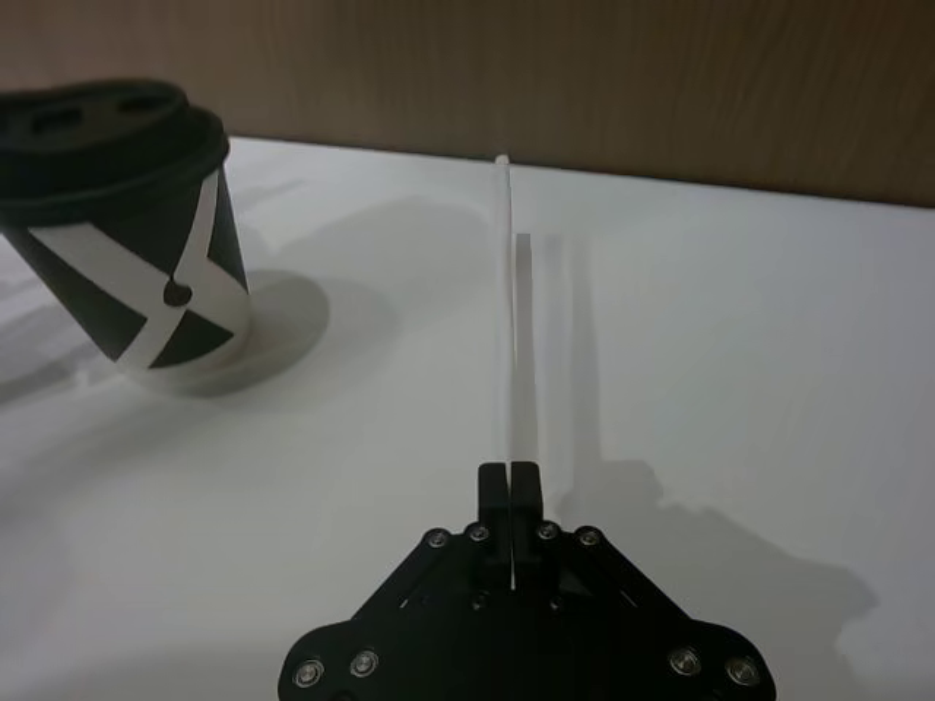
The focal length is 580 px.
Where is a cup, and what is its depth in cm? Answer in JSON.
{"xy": [114, 197], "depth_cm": 18.4}
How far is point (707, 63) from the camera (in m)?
0.321
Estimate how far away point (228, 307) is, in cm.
24.4
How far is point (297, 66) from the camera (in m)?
0.395
